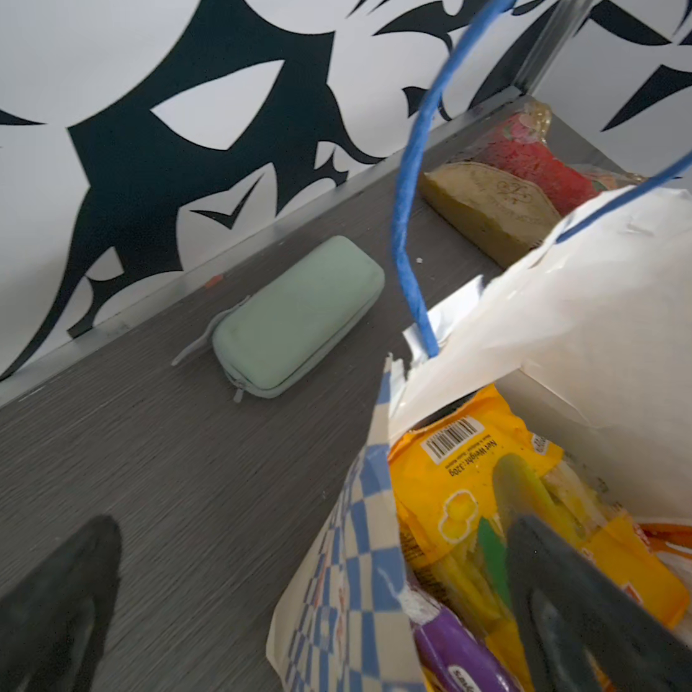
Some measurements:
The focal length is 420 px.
- forward reach from the jaw tips to the yellow packet located at (x=445, y=457): 17.2 centimeters
- the mint-green case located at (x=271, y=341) along-axis offset from the gripper tips: 24.8 centimeters
- fingertip-to-mint-green case lateral offset: left by 2.9 centimeters
- the yellow packet located at (x=445, y=457) left/right of gripper: right
